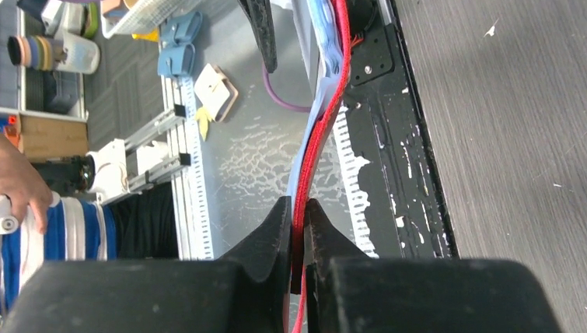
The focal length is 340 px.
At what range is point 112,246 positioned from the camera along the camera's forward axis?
0.951m

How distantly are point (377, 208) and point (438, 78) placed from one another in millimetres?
189

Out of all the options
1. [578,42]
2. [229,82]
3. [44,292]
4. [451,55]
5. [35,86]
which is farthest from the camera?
[35,86]

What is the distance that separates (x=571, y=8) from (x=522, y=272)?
1.458 ft

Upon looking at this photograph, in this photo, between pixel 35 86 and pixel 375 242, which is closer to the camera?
pixel 375 242

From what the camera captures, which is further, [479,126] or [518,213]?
[479,126]

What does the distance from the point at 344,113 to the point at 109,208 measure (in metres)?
0.818

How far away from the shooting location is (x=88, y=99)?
3.288 metres

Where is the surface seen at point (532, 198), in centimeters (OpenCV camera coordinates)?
(26.0, 3.5, 35.5)

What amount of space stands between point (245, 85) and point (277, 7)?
15.5 cm

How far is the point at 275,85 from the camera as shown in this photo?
60.2 centimetres

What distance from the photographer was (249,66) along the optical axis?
649mm

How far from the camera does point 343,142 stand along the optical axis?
508mm

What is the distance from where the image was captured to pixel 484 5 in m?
0.391

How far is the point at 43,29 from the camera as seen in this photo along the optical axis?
125.29 inches

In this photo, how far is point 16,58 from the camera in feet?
9.348

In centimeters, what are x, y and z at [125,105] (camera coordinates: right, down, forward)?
(-136.8, -49.9, 276.6)

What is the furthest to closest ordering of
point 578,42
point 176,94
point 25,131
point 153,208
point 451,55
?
point 25,131, point 153,208, point 176,94, point 451,55, point 578,42

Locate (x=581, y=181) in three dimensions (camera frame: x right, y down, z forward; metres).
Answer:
(0.292, 0.015, 0.328)

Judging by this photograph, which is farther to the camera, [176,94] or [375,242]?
[176,94]

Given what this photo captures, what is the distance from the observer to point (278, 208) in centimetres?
12.3

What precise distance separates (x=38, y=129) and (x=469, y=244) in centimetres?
357.8

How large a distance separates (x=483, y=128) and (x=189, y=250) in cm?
62.3
